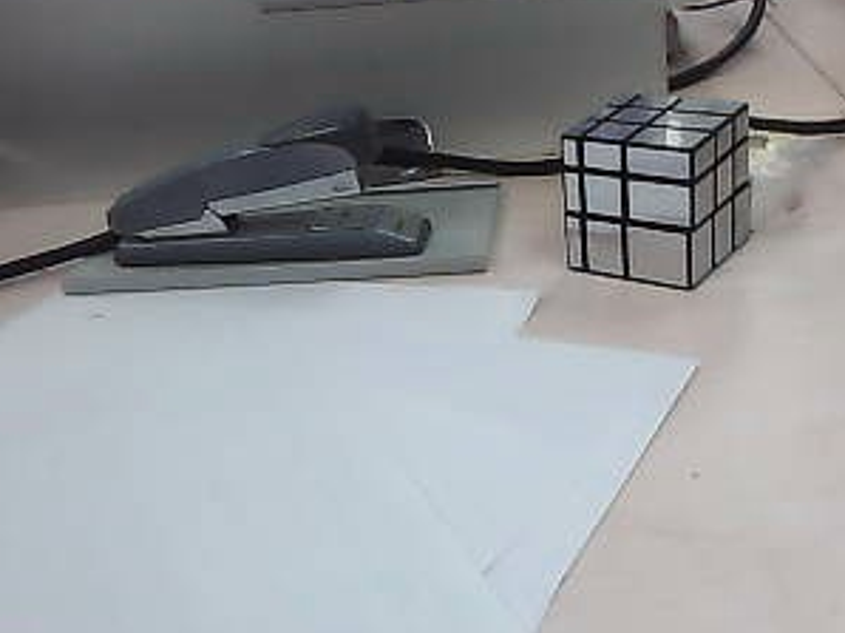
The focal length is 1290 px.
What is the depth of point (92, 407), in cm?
45.9
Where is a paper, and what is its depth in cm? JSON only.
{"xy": [109, 526], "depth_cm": 39.5}
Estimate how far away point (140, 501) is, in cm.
40.6
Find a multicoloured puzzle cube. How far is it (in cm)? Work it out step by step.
Position in the image: (650, 166)
Edge pixels: (565, 193), (750, 193)
Apparent span = 750 - 565 = 185 px
Physical span ≈ 7.5 cm
Depth = focal length * physical span / apparent span = 1290 * 7.5 / 185 = 52.3 cm
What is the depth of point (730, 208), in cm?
51.3
